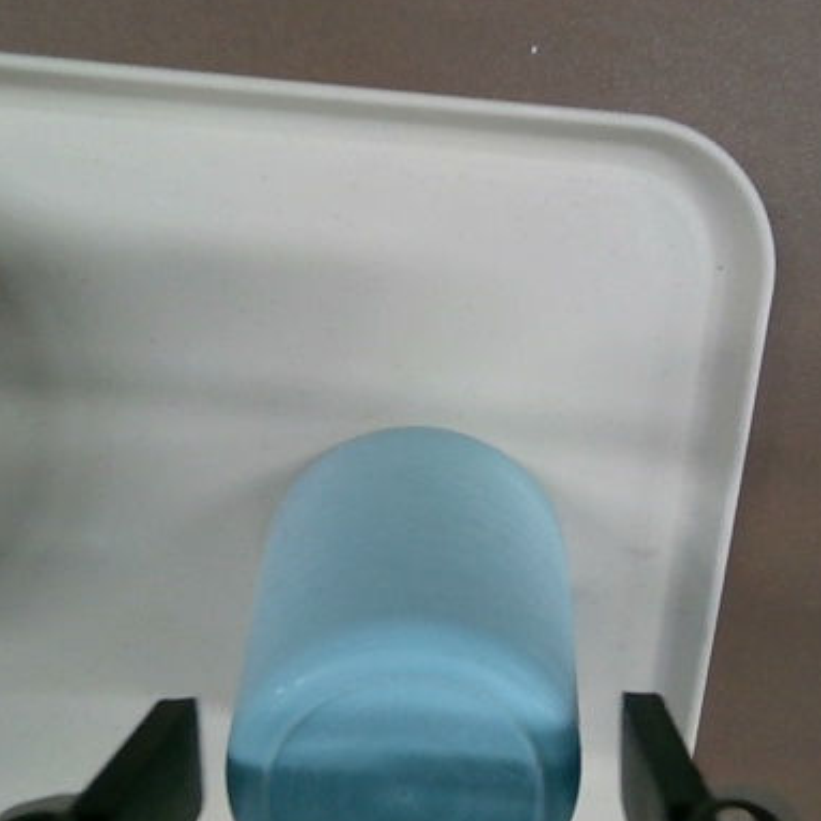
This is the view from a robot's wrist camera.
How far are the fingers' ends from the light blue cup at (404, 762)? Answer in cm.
Roughly 4.0cm
